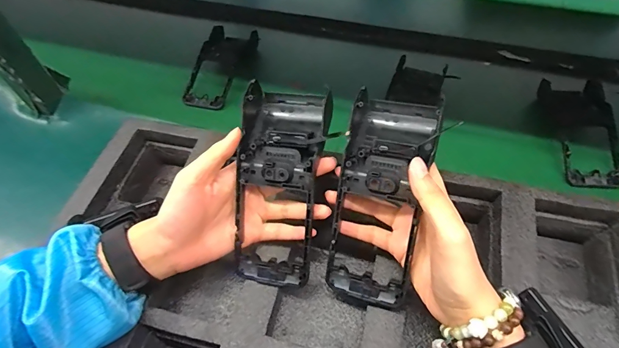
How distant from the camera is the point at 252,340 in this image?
318mm

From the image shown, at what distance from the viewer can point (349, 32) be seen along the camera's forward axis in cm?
71.4

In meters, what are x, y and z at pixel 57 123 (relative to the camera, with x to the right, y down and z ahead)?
(-0.395, -0.079, 0.589)

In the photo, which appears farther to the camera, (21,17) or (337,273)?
(21,17)

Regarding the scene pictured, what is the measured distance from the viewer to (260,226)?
35.4cm

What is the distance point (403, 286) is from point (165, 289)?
0.230 m

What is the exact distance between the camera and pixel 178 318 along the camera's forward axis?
0.337 m

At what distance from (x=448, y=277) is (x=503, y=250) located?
0.411 feet

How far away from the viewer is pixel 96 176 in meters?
0.422

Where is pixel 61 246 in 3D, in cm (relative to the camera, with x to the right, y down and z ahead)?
(-20.2, 6.0, 30.6)

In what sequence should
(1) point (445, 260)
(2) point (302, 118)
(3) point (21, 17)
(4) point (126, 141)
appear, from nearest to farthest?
(1) point (445, 260) → (2) point (302, 118) → (4) point (126, 141) → (3) point (21, 17)

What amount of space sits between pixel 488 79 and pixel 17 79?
0.724 meters

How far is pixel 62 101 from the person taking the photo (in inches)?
23.95

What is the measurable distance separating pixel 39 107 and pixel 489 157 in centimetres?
67.9

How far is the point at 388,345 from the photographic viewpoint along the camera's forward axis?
12.13 inches

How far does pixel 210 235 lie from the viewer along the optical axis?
1.078 feet

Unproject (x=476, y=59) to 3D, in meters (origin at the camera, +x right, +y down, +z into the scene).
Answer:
(0.298, -0.204, 0.642)

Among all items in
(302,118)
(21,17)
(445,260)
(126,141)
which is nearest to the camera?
(445,260)

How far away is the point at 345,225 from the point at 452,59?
459 millimetres

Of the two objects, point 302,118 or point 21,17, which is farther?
point 21,17

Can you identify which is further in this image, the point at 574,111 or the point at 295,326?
the point at 574,111

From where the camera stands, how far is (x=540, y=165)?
1.658ft

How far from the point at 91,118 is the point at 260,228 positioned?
15.74 inches
